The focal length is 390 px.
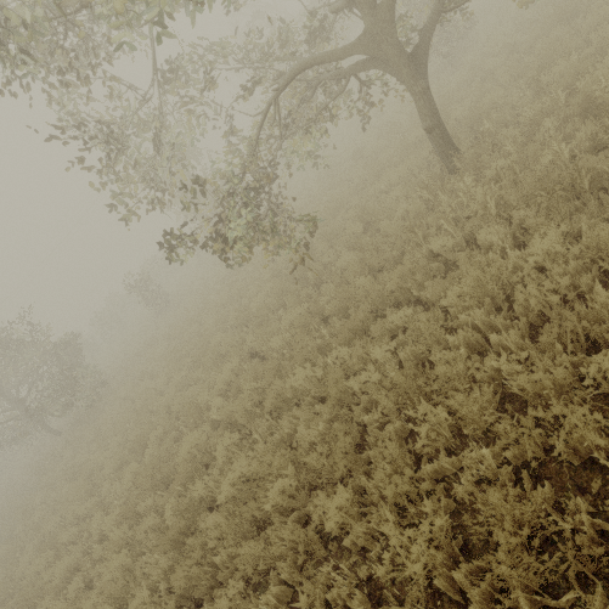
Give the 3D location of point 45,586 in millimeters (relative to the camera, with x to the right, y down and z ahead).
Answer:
(-5677, 6196, 8205)

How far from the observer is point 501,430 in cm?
397

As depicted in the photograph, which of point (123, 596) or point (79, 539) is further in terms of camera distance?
point (79, 539)

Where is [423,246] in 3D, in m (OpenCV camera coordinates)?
(2.17, -1.04, 7.16)

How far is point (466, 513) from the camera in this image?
379cm

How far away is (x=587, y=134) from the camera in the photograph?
617cm

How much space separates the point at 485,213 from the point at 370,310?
244 cm

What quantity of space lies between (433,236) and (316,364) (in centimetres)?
336

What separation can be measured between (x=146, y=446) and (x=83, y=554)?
2726 millimetres

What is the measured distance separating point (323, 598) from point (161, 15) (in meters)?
7.47

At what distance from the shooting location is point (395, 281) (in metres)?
6.63

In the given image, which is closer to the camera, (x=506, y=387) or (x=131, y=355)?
(x=506, y=387)

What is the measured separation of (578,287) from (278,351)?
18.9ft

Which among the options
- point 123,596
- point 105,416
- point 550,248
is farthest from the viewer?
point 105,416

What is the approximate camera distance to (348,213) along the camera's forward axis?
38.4 feet

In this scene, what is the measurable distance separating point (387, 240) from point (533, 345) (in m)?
4.77

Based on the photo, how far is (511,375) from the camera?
4455 mm

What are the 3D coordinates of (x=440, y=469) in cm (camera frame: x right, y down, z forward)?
(150, 183, 419)

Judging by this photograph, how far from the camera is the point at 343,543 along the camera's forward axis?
4.25m

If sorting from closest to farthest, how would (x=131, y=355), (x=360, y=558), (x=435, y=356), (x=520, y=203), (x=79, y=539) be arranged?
1. (x=360, y=558)
2. (x=435, y=356)
3. (x=520, y=203)
4. (x=79, y=539)
5. (x=131, y=355)

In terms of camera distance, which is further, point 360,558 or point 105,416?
point 105,416

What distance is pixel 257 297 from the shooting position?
11552 mm

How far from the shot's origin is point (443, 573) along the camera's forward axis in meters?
3.32
